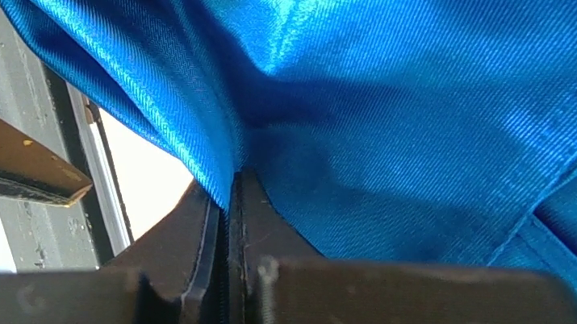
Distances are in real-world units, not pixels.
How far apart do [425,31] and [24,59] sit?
211 millimetres

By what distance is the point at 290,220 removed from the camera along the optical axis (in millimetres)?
145

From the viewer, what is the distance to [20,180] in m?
0.11

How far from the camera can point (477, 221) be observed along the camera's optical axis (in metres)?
0.12

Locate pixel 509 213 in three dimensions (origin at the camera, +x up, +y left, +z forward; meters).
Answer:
(-0.010, -0.044, 0.112)

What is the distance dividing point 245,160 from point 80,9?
6.0 centimetres

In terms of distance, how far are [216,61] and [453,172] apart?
2.42 inches

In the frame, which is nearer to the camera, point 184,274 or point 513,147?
point 184,274

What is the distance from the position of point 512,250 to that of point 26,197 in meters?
0.11

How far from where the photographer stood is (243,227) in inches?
3.78

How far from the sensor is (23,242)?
1.028 feet

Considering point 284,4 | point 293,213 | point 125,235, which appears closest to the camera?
point 284,4

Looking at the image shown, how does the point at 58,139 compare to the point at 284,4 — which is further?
the point at 58,139

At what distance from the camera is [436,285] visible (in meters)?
0.04

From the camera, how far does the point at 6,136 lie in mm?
121

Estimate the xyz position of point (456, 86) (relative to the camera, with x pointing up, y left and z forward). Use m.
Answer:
(0.015, -0.033, 0.108)

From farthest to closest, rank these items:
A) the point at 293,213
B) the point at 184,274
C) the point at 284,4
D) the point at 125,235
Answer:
the point at 125,235 > the point at 293,213 > the point at 284,4 > the point at 184,274

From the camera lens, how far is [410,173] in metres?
0.12

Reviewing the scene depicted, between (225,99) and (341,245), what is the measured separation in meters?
0.05

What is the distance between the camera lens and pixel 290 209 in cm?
14.4

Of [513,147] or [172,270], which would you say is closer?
[172,270]

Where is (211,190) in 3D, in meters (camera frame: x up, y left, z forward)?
(-0.006, 0.017, 0.110)

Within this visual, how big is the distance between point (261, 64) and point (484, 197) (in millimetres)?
59
